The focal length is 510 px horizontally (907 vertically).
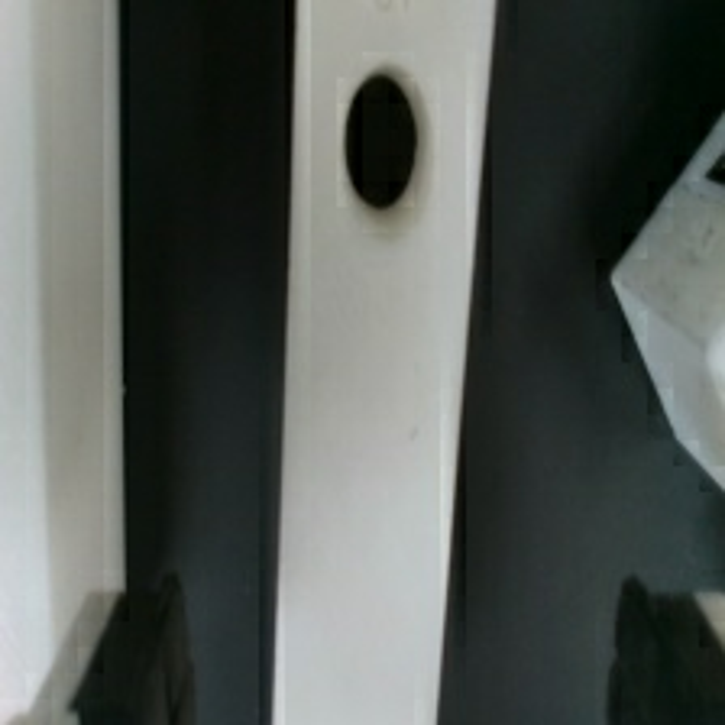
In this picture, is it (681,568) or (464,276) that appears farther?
(681,568)

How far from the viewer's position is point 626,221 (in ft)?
0.373

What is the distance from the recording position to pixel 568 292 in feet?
0.379

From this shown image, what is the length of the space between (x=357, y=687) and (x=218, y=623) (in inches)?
1.84

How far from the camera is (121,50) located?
10.6cm

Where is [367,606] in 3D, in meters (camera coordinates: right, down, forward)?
(0.000, 0.025, 0.091)

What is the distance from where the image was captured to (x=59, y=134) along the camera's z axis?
8.5cm

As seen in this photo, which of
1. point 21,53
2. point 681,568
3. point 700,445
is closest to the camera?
point 21,53

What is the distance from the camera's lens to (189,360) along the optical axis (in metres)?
0.115

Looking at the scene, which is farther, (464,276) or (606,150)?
(606,150)

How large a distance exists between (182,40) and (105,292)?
3.3 cm

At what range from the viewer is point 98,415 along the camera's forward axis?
10.5 centimetres

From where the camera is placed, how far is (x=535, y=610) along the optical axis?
127 millimetres

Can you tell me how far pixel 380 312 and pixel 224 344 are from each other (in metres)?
0.046

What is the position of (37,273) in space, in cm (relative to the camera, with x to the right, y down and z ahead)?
(-5.3, -0.8, 8.2)

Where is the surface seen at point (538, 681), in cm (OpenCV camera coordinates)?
(4.3, 4.6, 12.9)

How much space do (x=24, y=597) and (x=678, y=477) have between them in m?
0.138

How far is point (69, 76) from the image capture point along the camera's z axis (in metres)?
0.087

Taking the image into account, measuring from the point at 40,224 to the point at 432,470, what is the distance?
0.221 feet

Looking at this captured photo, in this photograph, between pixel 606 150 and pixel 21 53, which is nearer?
pixel 21 53

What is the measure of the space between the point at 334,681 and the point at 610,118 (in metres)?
0.087

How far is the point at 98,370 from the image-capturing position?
0.104 metres

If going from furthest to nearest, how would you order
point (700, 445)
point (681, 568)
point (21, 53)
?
point (681, 568), point (700, 445), point (21, 53)
